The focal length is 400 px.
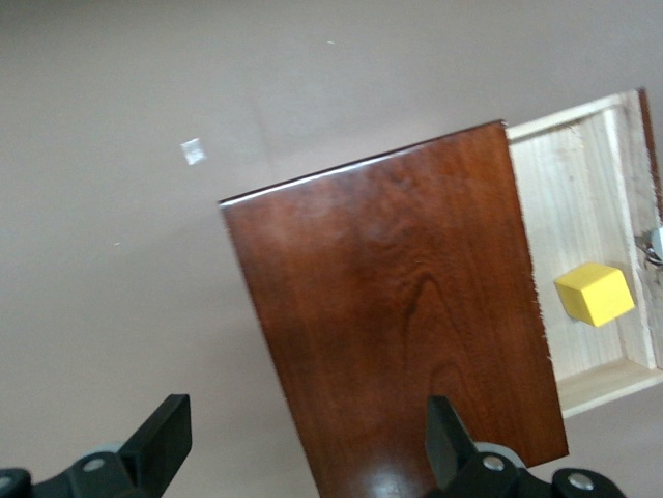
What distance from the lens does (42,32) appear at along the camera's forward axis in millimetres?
497

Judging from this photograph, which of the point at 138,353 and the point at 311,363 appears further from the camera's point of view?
the point at 138,353

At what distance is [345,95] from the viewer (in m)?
0.530

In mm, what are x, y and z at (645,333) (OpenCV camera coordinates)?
(357, 92, 456)

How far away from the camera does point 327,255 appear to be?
0.354m

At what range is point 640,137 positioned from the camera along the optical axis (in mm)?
390

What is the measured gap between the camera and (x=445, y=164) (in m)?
0.346

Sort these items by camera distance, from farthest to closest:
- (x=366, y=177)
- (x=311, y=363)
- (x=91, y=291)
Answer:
1. (x=91, y=291)
2. (x=311, y=363)
3. (x=366, y=177)

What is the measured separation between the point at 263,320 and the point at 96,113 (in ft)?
1.237

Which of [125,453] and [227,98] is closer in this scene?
[125,453]

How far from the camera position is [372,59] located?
524mm

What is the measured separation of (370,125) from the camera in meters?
0.539

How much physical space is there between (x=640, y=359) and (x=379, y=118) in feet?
1.433

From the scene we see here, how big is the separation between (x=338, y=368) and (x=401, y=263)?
11.4 centimetres

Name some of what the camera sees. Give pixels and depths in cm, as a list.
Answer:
- wooden box (395, 310): 36.6 cm
- open drawer (591, 260): 46.8 cm

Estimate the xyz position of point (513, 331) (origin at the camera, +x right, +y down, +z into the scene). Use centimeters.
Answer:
(16.8, 7.3, 37.7)

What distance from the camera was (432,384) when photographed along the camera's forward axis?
0.381 m

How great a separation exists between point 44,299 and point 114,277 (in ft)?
0.340
